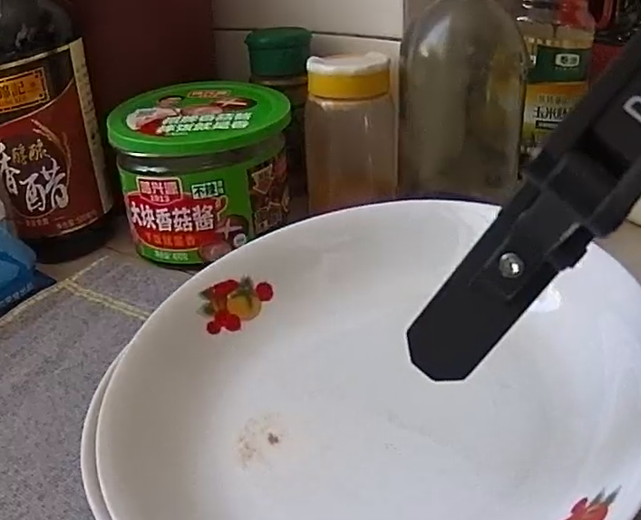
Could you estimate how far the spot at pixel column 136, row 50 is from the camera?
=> 41.6 cm
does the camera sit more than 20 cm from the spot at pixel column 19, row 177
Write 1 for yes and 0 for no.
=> 1
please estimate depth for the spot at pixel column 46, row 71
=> 35.2 cm
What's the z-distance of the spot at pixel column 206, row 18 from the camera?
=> 45.7 cm
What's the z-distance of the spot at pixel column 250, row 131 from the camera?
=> 34.8 cm
